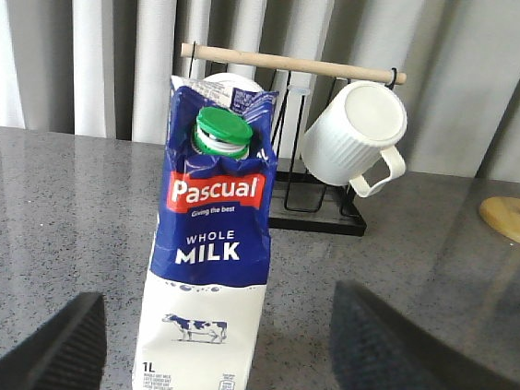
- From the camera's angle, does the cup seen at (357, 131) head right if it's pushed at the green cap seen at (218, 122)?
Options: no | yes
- no
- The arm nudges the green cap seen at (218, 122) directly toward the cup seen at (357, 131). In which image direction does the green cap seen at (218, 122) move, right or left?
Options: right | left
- right
